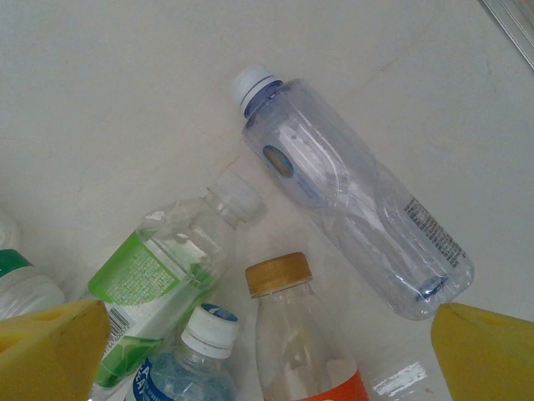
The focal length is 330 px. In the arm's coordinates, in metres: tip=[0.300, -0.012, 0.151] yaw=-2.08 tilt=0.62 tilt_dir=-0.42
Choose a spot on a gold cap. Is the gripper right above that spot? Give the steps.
Gold cap: at (279, 274)
Spot straight below the gripper: (279, 283)
Offset right in the image ≈ 0.001 m
Offset up in the image ≈ 0.005 m
Image right, in the arm's axes = (cos(yaw), sin(yaw)) = (cos(-2.08), sin(-2.08)) = (-0.487, -0.873)
Image up, in the arm's axes = (-sin(yaw), cos(yaw)) = (0.873, -0.487)
Move = offset right × image right + offset up × image up = 0.001 × (-0.487, -0.873) + 0.005 × (0.873, -0.487) = (0.004, -0.003) m
New position = tip + move = (0.300, -0.012) + (0.004, -0.003) = (0.304, -0.015) m
Distance to move = √(0.004² + (-0.003)²) = 0.005 m
Lined up (within 0.02 m)? 0.005 < 0.02, so yes
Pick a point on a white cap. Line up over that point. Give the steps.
White cap: at (254, 85)
Spot straight below the gripper: (279, 283)
Offset right in the image ≈ -0.016 m
Offset up in the image ≈ 0.121 m
Image right, in the arm's axes = (cos(yaw), sin(yaw)) = (cos(-2.08), sin(-2.08)) = (-0.487, -0.873)
Image up, in the arm's axes = (-sin(yaw), cos(yaw)) = (0.873, -0.487)
Move = offset right × image right + offset up × image up = -0.016 × (-0.487, -0.873) + 0.121 × (0.873, -0.487) = (0.113, -0.045) m
New position = tip + move = (0.300, -0.012) + (0.113, -0.045) = (0.413, -0.057) m
Distance to move = √(0.113² + (-0.045)²) = 0.122 m
Already lined up (within 0.02 m)? 0.122 ≥ 0.02, so no
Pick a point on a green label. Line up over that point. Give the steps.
Green label: at (159, 276)
Spot straight below the gripper: (279, 283)
Offset right in the image ≈ -0.065 m
Offset up in the image ≈ 0.004 m
Image right, in the arm's axes = (cos(yaw), sin(yaw)) = (cos(-2.08), sin(-2.08)) = (-0.487, -0.873)
Image up, in the arm's axes = (-sin(yaw), cos(yaw)) = (0.873, -0.487)
Move = offset right × image right + offset up × image up = -0.065 × (-0.487, -0.873) + 0.004 × (0.873, -0.487) = (0.035, 0.055) m
New position = tip + move = (0.300, -0.012) + (0.035, 0.055) = (0.335, 0.043) m
Distance to move = √(0.035² + 0.055²) = 0.065 m
Already lined up (within 0.02 m)? 0.065 ≥ 0.02, so no
